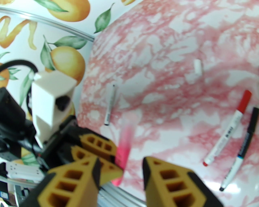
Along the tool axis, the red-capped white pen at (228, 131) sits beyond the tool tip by 5.2 centimetres.
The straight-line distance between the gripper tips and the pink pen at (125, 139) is 3.3 centimetres.
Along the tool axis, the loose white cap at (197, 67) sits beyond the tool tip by 16.8 centimetres.
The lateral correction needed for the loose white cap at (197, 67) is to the right.
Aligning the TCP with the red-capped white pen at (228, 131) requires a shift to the right.
